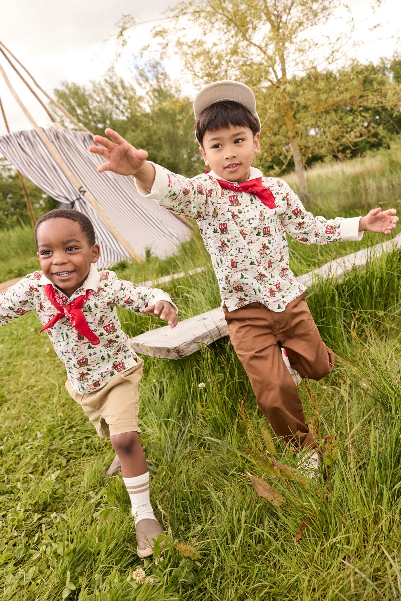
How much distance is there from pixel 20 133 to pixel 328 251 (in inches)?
202

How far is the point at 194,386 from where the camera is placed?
7.59 ft

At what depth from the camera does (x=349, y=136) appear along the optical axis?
18.8 ft

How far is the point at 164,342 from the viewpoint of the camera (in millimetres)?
2279

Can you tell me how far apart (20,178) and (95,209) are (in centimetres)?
321

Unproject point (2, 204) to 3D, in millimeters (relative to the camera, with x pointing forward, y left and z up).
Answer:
(12945, 6366, 3074)

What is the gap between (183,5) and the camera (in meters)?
4.79

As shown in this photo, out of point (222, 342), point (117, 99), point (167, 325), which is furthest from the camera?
point (117, 99)

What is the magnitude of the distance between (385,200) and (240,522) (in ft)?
14.7

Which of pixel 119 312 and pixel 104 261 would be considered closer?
pixel 119 312

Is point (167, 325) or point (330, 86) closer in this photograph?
point (167, 325)

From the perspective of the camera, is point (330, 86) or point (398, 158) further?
point (398, 158)

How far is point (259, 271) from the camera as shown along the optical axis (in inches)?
74.0

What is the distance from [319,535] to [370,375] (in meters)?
0.73

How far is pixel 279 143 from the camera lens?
6.01 meters

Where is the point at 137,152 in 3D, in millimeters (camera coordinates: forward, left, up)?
(1426, 224, 524)

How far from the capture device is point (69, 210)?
1854mm

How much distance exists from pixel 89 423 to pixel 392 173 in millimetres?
6404

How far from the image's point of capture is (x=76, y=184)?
580cm

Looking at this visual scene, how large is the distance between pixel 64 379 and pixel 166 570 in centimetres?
210

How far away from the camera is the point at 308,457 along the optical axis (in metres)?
1.55

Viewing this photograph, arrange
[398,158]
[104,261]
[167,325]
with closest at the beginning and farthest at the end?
[167,325] → [104,261] → [398,158]

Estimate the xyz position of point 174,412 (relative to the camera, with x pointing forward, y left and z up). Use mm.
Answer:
(2273, 148, -630)
